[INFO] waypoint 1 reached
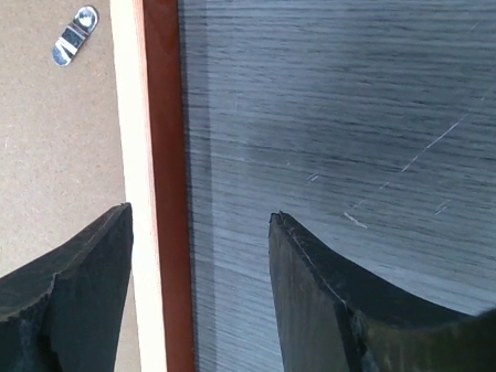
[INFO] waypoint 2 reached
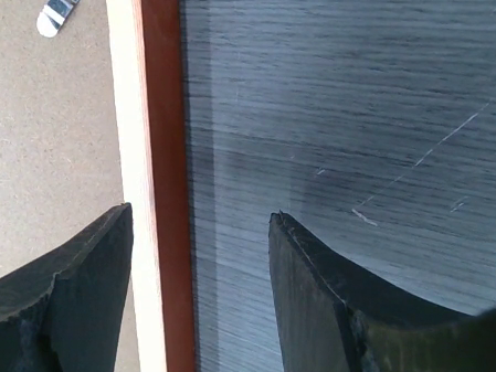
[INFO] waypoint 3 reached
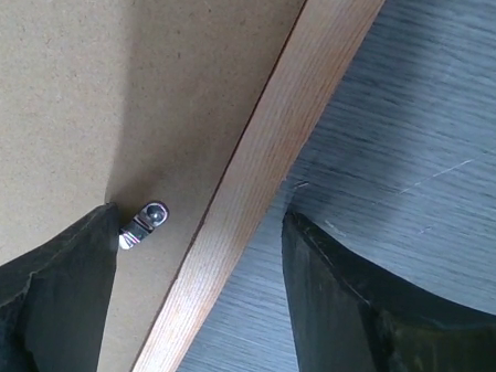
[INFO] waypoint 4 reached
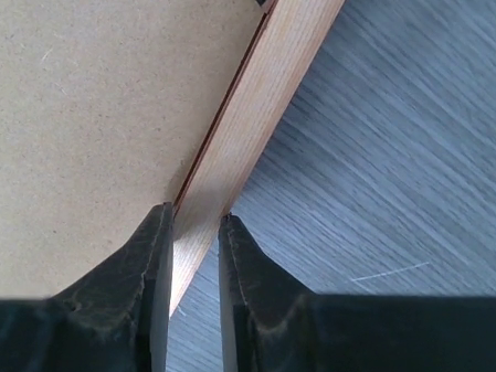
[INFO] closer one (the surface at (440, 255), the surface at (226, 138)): The surface at (226, 138)
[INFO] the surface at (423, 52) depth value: 13.6 cm
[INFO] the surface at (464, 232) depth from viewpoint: 17.0 cm
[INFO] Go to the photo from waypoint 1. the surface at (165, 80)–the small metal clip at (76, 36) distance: 4.8 cm
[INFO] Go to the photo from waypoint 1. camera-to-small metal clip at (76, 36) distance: 18.1 cm
